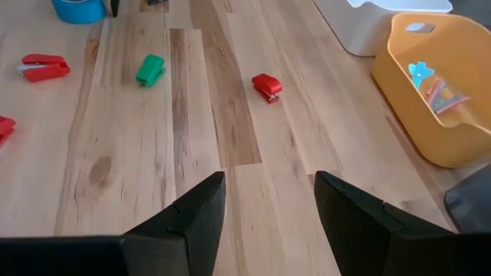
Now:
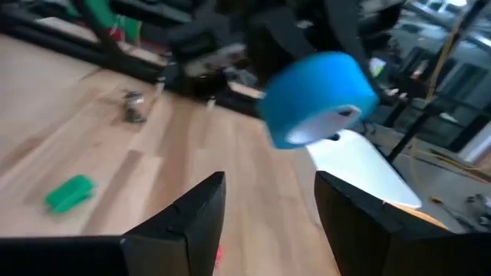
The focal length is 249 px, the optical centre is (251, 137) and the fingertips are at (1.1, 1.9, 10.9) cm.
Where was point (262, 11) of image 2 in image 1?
out of view
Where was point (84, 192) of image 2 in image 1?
[160, 66]
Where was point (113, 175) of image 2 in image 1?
[169, 52]
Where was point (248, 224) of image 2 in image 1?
[293, 66]
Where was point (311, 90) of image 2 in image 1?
out of view
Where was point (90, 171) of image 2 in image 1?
[151, 52]
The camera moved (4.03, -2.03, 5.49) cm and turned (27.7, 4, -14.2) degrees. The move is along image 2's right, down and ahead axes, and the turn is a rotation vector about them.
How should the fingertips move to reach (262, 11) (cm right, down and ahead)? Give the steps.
Same point in image 1: out of view, so can't triangulate
Estimated depth ≈ 16.0 cm
Right of the camera = (x − centre x) × depth / focal length = (262 − 251) × 16.0 / 249 = 0.7 cm
Down from the camera = (y − centre y) × depth / focal length = (11 − 137) × 16.0 / 249 = -8.1 cm
From the fingertips = (right, down, depth) − fingertips = (0.7, -8.1, 16.0) − (1.1, 1.9, 10.9) = (-0.4, -10.0, 5.1) cm
Between the fingers? no
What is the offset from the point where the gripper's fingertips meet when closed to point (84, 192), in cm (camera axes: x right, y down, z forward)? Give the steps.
Same point in image 1: (160, 66)
Lens distortion: small
With the camera's turn undone = (160, 66) rotated by (-27.7, -4, 14.2) degrees = (149, 165)
Shift in x = 149 − 84 = 65 px
Pixels from centre = 149 − 251 = -102 px
Depth = (focal length × move right − pixels from centre × move ahead) / shift = (249 × 4.03 − (-102) × 5.49) / 65 = (1003.47 − (-559.98)) / 65 = 1563.45 / 65 = 24.1 cm
Right of the camera ≈ -16.4 cm
Down from the camera ≈ 5.3 cm
From the fingertips = (right, down, depth) − fingertips = (-16.4, 5.3, 24.1) − (1.1, 1.9, 10.9) = (-17.5, 3.4, 13.2) cm
Between the fingers? no
